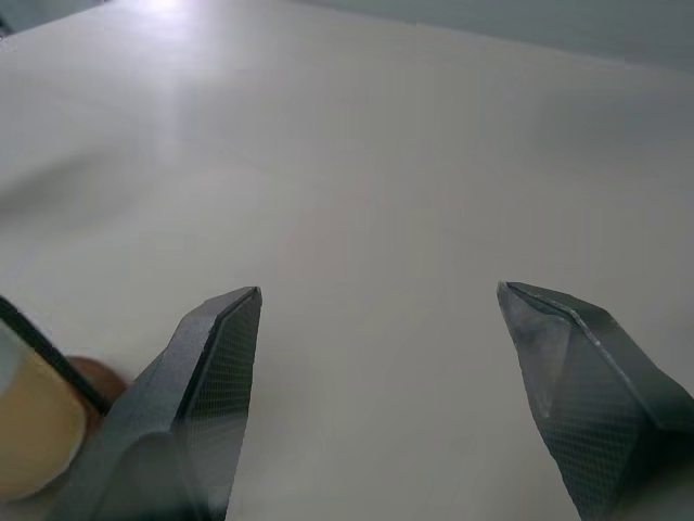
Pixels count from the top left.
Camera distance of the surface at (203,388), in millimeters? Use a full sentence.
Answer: From where the picture was taken, the surface at (203,388) is about 65 millimeters away.
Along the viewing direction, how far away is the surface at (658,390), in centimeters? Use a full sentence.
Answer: The surface at (658,390) is at a depth of 6.1 centimeters.
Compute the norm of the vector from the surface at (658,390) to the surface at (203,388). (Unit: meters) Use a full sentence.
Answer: The actual distance between the surface at (658,390) and the surface at (203,388) is close to 0.066 meters.
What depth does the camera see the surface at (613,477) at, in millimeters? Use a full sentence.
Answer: The range from the camera to the surface at (613,477) is 64 millimeters.
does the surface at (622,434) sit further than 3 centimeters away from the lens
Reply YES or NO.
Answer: YES
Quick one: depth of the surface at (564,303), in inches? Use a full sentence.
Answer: In this image, the depth of the surface at (564,303) is roughly 3.1 inches.
